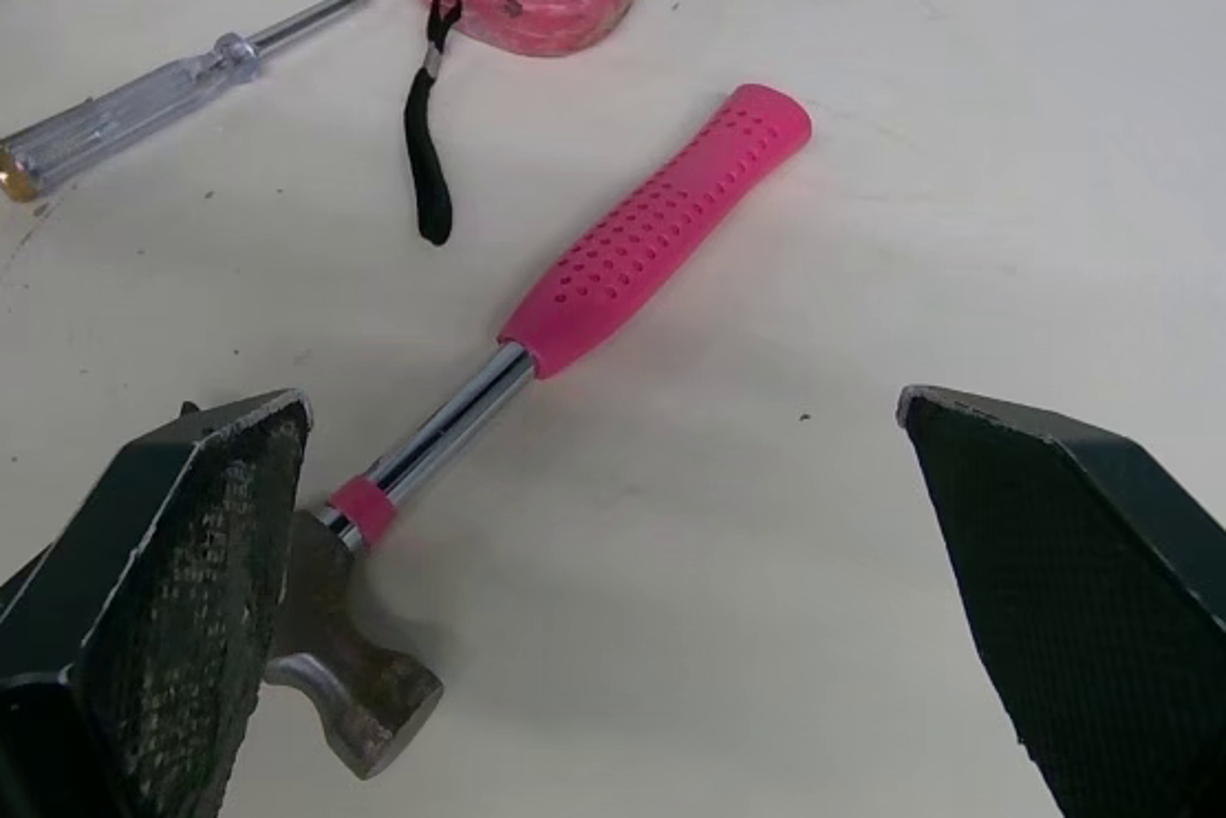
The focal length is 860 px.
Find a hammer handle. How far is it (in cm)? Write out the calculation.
Pixel: (607, 276)
Edge pixels: (625, 198), (686, 259)
Span in the image = sqrt((686 - 625)**2 + (259 - 198)**2) = 86 px
Actual span ~ 2.0 cm
Distance = focal length * actual span / span in the image = 860 * 2.0 / 86 = 20.0 cm
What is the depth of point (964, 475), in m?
0.09
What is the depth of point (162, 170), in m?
0.21
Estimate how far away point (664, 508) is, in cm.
16.9
